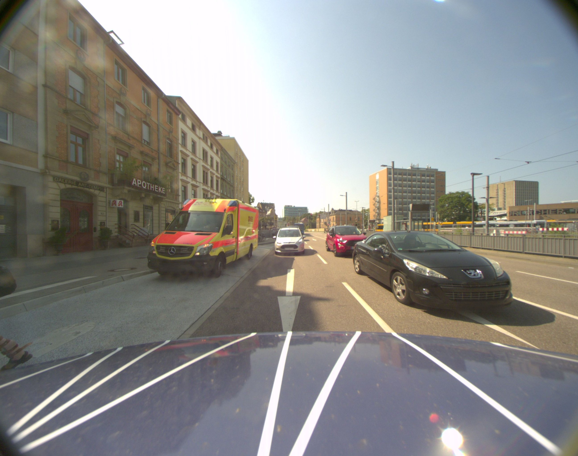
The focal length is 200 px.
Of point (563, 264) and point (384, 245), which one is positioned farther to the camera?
point (563, 264)

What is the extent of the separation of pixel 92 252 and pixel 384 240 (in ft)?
58.7

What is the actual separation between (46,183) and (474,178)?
24.5m

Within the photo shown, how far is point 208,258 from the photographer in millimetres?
5768

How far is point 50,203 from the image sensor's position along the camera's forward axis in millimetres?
11056

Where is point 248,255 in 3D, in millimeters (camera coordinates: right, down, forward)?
(-2060, 1238, 10123)

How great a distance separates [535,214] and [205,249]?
285 ft

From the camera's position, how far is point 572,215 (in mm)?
51976

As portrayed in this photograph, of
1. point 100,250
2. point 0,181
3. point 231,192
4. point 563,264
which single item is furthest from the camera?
point 231,192

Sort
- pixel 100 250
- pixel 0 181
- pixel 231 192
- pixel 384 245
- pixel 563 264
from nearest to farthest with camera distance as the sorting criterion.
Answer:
pixel 384 245 → pixel 563 264 → pixel 0 181 → pixel 100 250 → pixel 231 192

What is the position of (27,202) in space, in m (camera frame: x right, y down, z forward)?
(-13.27, -1.38, 10.27)

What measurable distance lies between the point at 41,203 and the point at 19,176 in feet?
4.84

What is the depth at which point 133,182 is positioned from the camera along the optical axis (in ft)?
50.8

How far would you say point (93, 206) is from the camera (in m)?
13.7

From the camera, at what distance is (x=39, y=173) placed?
10.7 meters

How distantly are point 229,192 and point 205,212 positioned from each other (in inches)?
1540

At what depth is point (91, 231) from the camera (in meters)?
13.7

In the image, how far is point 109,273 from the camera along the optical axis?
23.4ft

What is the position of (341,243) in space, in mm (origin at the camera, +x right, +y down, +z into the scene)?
(2497, 654, 9959)

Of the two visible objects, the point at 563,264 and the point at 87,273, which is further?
the point at 563,264

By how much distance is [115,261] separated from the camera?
9.93 m

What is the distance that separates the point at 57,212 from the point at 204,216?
10981 millimetres

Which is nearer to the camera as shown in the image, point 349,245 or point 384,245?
point 384,245
